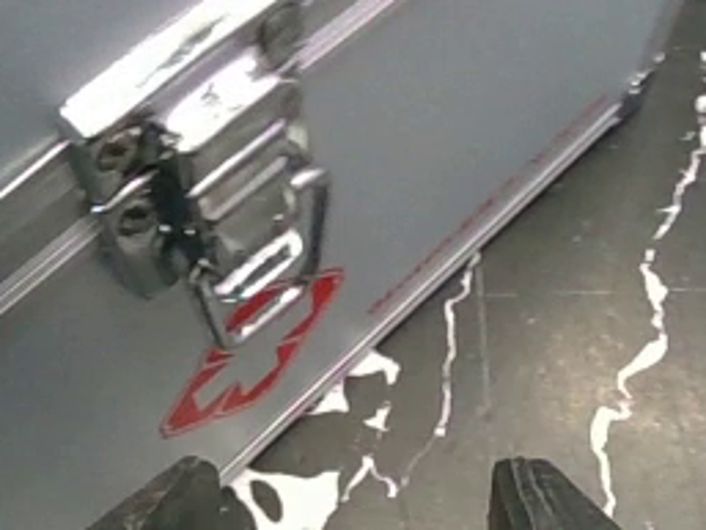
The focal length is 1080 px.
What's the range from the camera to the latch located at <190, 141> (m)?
It's roughly 0.116 m from the lens.

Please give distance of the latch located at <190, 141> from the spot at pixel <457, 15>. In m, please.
About 0.059 m apart.

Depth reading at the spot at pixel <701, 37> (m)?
0.273 m or so.

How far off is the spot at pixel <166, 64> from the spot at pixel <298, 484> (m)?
Around 0.127 m.

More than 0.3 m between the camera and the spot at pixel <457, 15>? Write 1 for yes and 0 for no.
0

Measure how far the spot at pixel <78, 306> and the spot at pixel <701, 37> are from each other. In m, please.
roughly 0.196 m

